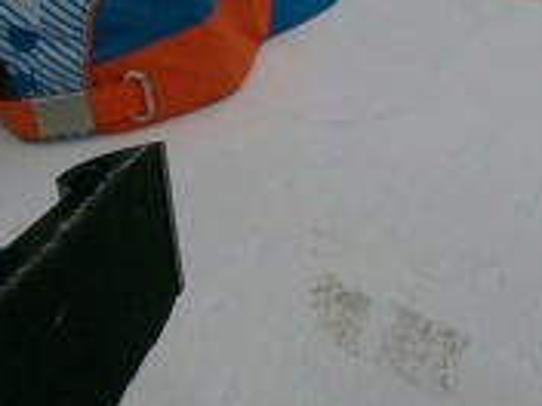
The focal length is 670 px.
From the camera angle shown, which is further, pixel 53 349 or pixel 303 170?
pixel 303 170

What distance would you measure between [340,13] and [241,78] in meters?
0.107

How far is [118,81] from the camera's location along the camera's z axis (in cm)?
28.3

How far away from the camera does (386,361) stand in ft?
0.625

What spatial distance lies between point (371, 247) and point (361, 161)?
52 millimetres

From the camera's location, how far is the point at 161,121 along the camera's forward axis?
0.302 metres

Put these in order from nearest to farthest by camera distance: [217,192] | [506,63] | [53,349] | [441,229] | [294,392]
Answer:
[53,349] < [294,392] < [441,229] < [217,192] < [506,63]

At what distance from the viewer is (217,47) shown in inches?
11.85

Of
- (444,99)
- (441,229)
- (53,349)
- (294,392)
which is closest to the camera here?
(53,349)

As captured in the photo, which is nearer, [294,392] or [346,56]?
[294,392]

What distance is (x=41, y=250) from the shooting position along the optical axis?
2.74 inches

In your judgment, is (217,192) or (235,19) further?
(235,19)

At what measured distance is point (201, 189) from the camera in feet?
0.858

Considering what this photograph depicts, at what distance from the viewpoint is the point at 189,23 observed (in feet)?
0.942

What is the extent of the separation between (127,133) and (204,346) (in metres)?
0.125

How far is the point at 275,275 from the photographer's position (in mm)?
222

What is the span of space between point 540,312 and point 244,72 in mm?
183

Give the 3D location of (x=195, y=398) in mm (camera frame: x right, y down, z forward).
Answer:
(-18, 51, 188)

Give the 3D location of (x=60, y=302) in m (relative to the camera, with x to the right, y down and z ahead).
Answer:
(-0.020, 0.010, 0.072)

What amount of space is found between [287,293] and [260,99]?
0.125 m

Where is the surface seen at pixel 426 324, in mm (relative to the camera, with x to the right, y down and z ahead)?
(47, 36, 200)

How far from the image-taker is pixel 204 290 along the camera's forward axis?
21.9cm

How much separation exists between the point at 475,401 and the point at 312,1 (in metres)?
0.279
